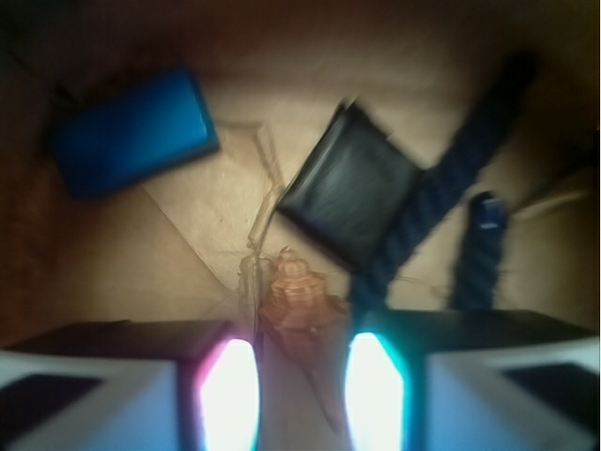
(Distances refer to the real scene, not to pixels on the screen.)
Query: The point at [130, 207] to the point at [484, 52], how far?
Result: 16 cm
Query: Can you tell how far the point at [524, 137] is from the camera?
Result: 13 cm
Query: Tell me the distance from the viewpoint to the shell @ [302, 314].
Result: 11 cm
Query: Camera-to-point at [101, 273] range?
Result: 13 cm
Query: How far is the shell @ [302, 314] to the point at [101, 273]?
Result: 9 cm
